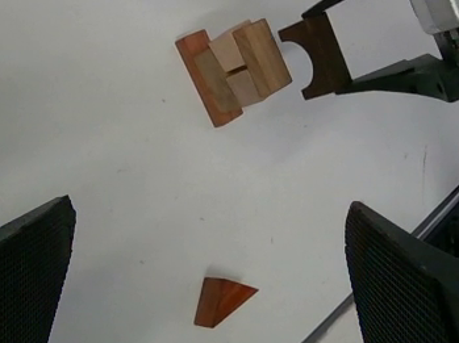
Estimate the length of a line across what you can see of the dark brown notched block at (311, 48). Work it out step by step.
Real size ≈ 5.8 cm
Endpoints: (301, 22), (329, 92)
Size in pixels = sqrt((329 - 301)^2 + (92 - 22)^2) = 75 px
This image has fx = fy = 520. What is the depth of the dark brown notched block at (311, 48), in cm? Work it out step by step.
Depth = focal length * real size / size in pixels = 520 * 5.8 / 75 = 40.2 cm
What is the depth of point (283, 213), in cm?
53.5
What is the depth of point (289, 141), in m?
0.56
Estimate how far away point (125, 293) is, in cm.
41.3
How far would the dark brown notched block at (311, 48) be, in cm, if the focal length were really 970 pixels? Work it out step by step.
Depth = focal length * real size / size in pixels = 970 * 5.8 / 75 = 75.0 cm
